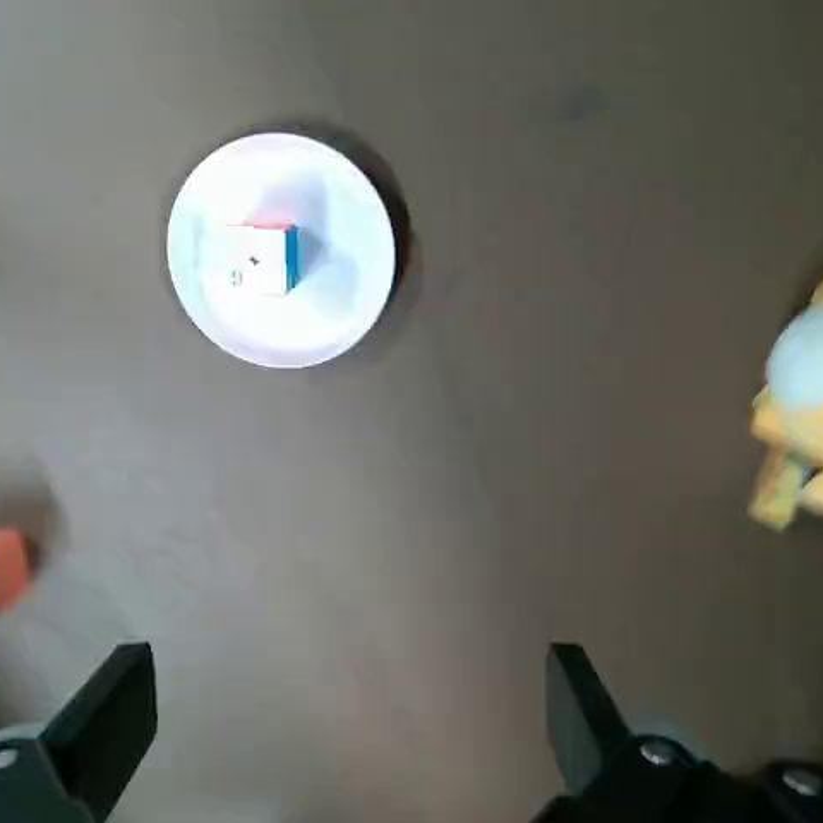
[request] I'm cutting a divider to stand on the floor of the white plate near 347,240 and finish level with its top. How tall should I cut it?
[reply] 11 mm
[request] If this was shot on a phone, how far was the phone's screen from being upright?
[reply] 72 degrees
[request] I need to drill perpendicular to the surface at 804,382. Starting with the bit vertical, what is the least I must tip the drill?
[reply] 76 degrees
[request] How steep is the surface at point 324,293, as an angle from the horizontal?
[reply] 5 degrees
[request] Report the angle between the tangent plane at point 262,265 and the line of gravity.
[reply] 85 degrees
